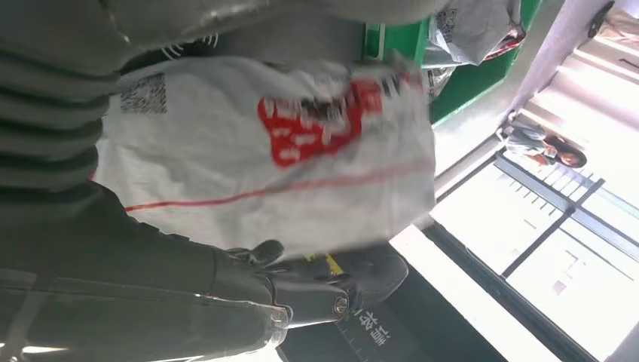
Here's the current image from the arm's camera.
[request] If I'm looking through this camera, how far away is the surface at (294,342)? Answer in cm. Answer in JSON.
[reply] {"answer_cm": 26.2}
